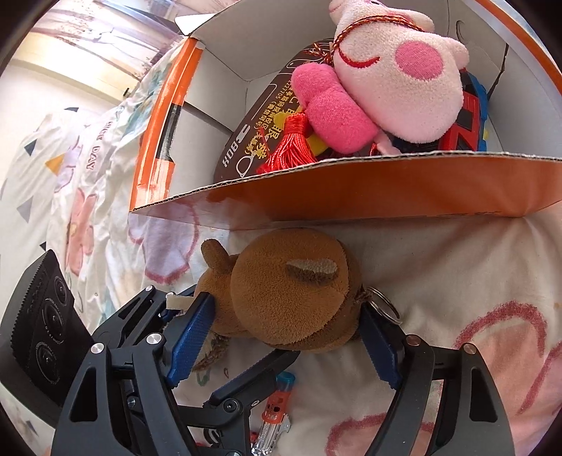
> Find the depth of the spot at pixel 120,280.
about 27.5 cm
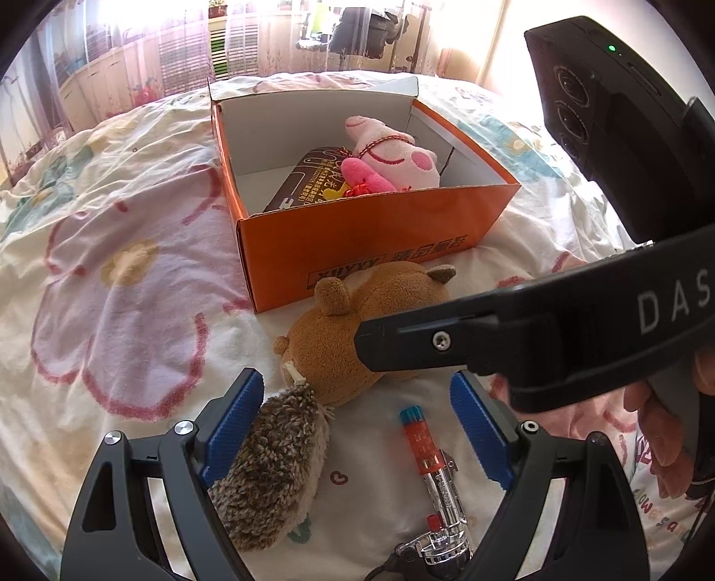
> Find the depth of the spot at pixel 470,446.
about 14.0 cm
